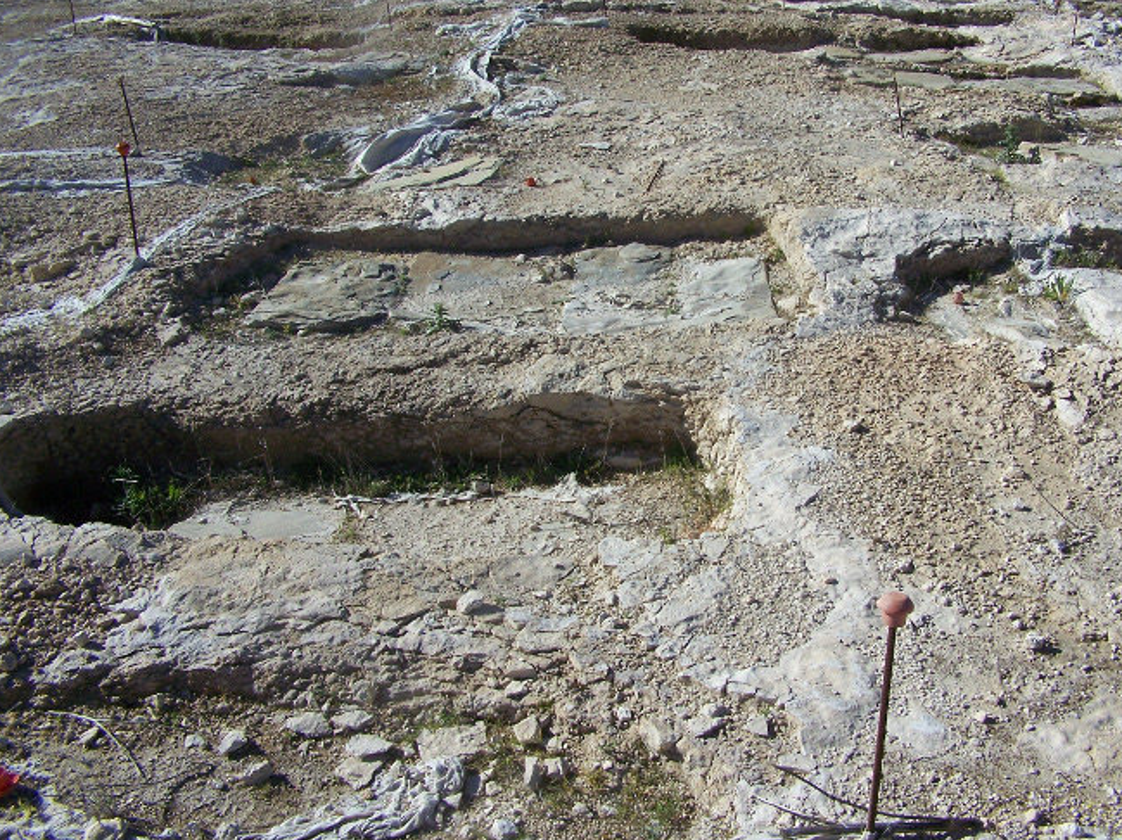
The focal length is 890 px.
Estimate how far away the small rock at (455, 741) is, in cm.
277.0
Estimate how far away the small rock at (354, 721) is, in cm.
284.4
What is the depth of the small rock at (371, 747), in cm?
276.4
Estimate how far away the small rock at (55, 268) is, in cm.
516.0
